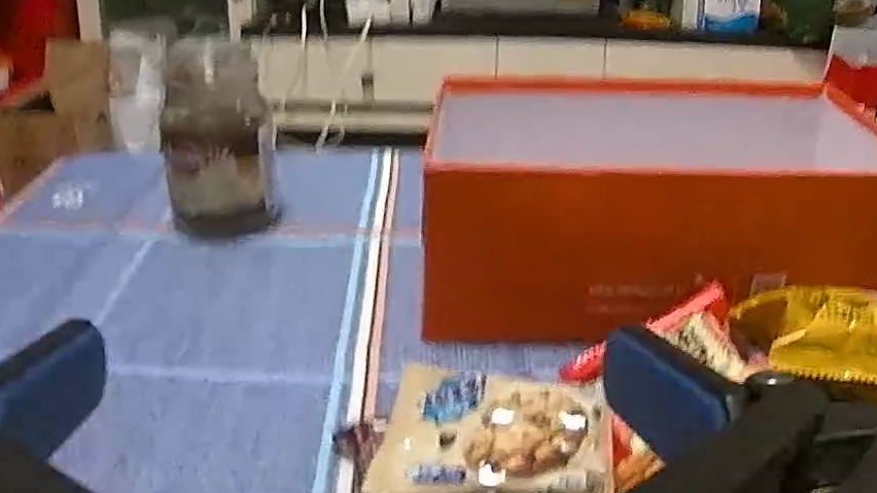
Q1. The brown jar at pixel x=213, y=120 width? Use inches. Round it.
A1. 3in

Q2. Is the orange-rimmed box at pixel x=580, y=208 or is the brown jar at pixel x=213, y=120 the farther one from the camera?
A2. the brown jar

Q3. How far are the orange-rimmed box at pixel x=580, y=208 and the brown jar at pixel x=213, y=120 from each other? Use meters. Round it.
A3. 0.25m

